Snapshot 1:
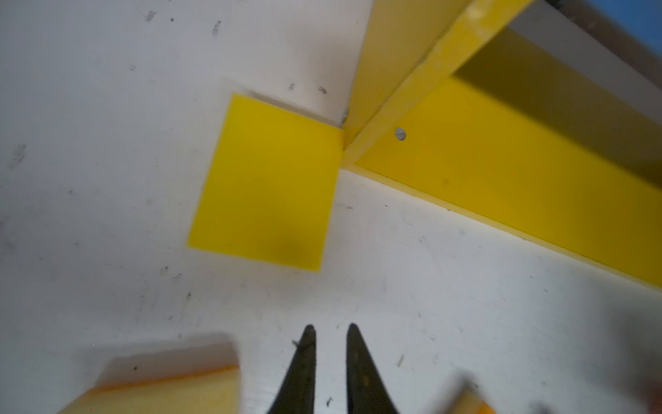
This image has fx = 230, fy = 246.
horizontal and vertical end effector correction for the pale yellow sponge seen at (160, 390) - 0.077 m left and 0.034 m down
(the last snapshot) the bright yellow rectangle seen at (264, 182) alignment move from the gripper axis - 0.035 m left and 0.038 m up
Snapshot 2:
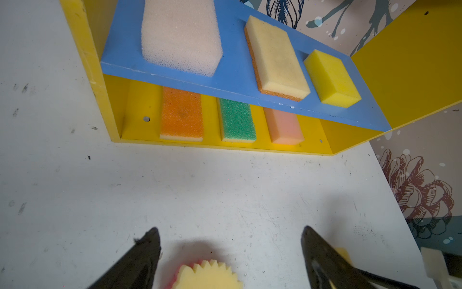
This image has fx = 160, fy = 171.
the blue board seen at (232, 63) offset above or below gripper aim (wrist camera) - 0.078 m up
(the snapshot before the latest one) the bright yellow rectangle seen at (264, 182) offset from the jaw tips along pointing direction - 0.061 m
